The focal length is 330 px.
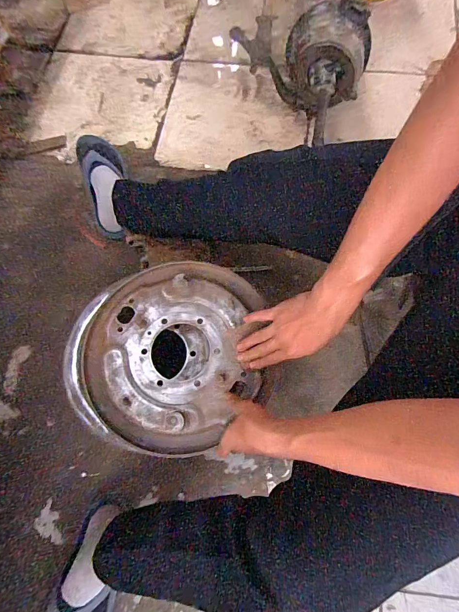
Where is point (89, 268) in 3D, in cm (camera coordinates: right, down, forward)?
(-33.6, -8.4, 85.4)

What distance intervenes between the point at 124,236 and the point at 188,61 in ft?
2.156

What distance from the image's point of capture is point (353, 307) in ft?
1.213

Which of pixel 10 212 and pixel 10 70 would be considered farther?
pixel 10 70

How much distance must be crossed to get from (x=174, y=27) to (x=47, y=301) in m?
0.959

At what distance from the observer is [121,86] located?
109.4 cm

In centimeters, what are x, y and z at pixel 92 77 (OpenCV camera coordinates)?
(-40.1, -66.9, 110.4)

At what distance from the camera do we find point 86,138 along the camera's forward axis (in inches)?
33.47

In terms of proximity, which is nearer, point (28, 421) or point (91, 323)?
point (91, 323)

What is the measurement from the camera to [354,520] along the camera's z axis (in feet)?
1.061

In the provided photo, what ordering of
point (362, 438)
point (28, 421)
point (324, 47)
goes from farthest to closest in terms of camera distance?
point (324, 47) > point (28, 421) > point (362, 438)

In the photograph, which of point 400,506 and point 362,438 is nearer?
point 362,438

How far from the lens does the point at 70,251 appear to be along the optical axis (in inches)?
34.41

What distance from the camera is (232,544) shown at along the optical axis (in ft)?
1.196

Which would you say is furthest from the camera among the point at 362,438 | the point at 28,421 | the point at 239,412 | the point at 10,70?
the point at 10,70

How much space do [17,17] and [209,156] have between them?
80.2 centimetres

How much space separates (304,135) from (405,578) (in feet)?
3.257

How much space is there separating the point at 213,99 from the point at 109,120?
30.5 cm

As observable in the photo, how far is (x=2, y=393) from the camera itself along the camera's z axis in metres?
0.741

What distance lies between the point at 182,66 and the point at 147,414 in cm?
106.7

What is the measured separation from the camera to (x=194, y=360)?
0.554 m

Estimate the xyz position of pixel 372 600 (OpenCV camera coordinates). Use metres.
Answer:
(0.123, 0.254, 0.255)

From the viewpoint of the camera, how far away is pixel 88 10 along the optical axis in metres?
1.198
